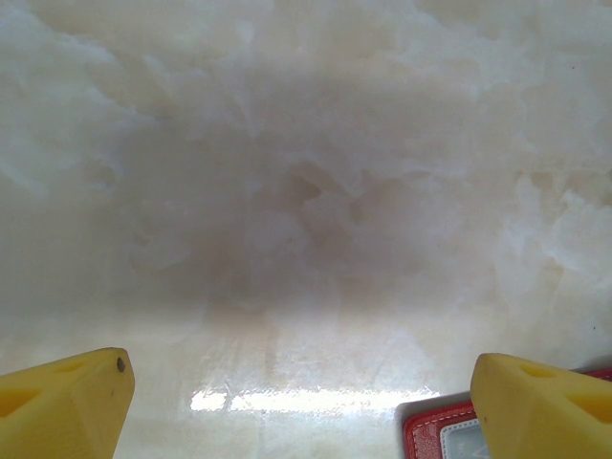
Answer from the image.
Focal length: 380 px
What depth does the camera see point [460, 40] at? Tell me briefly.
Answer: Estimated at 5.5 inches.
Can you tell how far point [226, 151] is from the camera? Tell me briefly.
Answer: I'd say 5.0 inches.
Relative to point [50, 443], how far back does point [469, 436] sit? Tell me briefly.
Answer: Looks like 3.1 inches.
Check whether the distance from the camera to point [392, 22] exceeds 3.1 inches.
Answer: yes
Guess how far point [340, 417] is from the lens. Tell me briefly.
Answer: That's 5.6 inches.
